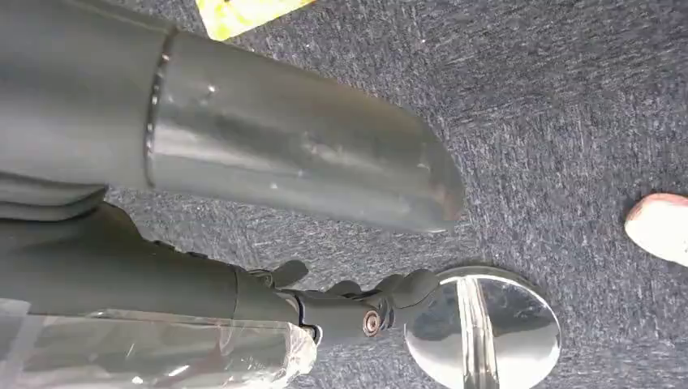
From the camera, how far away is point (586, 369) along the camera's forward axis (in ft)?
2.449

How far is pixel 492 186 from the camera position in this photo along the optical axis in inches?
25.97

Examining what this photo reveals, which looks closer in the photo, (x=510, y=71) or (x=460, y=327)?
(x=510, y=71)

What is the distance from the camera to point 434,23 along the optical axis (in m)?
0.587

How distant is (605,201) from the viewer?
2.037 feet

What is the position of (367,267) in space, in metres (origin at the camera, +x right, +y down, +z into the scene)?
(0.051, 0.160, 0.794)

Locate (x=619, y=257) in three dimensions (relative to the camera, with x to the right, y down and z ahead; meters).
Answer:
(0.514, 0.113, 0.649)

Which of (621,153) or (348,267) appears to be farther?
(348,267)

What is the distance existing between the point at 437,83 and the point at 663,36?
13.03 inches

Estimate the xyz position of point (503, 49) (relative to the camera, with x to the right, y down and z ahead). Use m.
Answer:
(0.262, -0.245, 0.576)

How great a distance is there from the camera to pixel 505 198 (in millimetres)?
661

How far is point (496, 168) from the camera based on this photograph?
646 millimetres

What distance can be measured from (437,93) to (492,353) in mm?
508

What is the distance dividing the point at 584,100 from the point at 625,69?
0.067 meters

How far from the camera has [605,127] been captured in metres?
0.581

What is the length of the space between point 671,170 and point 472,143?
32.2 cm

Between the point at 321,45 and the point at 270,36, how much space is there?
0.102m

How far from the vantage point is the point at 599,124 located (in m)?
0.581

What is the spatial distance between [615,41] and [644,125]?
145mm

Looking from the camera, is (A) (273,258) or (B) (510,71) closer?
(B) (510,71)

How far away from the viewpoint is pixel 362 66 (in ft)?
2.098
